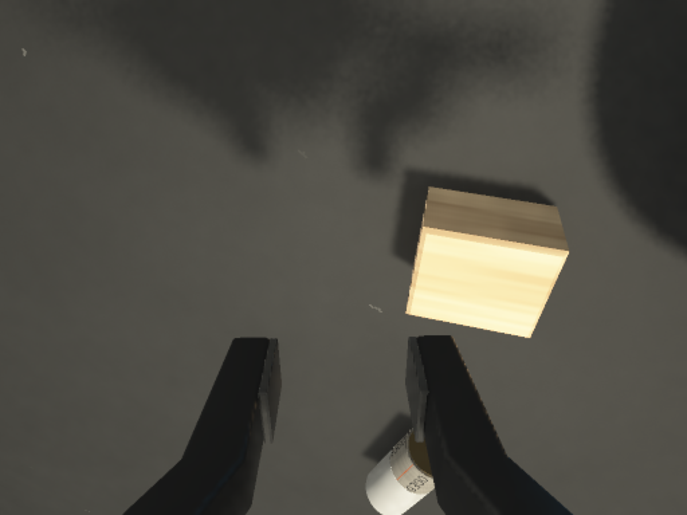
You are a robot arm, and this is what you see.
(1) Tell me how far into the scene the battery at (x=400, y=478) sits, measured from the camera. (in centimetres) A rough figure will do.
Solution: 22 cm
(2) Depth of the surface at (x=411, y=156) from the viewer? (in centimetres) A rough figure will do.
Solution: 14 cm
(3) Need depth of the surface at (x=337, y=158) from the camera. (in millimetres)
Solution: 150 mm
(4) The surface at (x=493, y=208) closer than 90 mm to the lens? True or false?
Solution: false
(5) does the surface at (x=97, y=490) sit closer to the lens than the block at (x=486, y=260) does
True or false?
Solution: false
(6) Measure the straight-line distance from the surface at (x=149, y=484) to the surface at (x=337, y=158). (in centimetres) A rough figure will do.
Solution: 32 cm
